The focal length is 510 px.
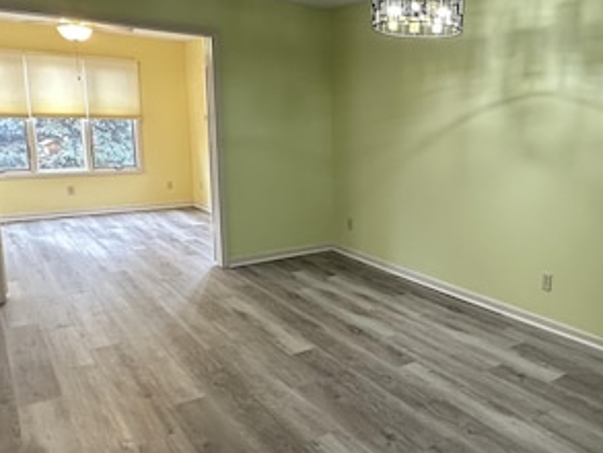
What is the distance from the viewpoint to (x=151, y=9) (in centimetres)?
456

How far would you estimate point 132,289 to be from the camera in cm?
473

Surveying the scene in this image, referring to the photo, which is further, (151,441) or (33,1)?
(33,1)

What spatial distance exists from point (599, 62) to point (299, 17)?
3203 millimetres

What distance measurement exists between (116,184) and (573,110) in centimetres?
693

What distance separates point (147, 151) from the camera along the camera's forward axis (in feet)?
27.9

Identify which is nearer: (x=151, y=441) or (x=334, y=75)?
(x=151, y=441)

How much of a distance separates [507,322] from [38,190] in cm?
675

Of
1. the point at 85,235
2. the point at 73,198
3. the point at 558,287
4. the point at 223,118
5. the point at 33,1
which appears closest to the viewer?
the point at 558,287

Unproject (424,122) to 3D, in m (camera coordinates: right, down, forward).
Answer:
(1.08, -0.89, 4.18)

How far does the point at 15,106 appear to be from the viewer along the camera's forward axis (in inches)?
304

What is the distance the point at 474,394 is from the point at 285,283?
235 centimetres

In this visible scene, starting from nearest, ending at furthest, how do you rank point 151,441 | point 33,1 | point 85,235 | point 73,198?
1. point 151,441
2. point 33,1
3. point 85,235
4. point 73,198

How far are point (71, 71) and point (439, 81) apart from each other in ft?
18.6

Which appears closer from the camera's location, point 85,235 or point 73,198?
point 85,235

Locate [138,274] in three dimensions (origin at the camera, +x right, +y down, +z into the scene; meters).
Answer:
(-1.32, 0.42, 5.15)

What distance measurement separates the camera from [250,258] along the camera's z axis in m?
5.34

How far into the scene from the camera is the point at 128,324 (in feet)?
13.0

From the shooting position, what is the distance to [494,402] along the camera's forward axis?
8.15 ft

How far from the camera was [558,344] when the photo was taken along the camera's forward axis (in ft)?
9.89

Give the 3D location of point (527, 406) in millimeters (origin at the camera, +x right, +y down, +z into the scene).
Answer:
(1161, 922, 2404)

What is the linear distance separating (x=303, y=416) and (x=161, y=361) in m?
1.09

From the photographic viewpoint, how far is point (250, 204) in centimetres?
528
